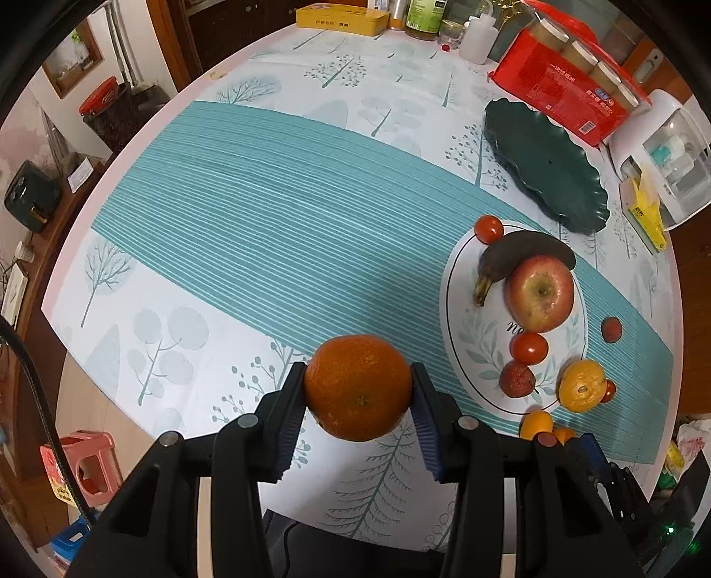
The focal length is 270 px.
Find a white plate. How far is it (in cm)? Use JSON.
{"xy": [477, 336], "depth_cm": 22.1}
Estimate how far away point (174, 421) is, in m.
0.179
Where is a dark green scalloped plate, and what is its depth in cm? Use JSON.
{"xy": [539, 153], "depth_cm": 29.1}
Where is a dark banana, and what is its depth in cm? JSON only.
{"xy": [502, 255], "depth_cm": 21.3}
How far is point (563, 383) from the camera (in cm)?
20.0
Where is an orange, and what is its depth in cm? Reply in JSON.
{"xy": [356, 380], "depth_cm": 9.5}
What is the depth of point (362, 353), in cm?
10.1
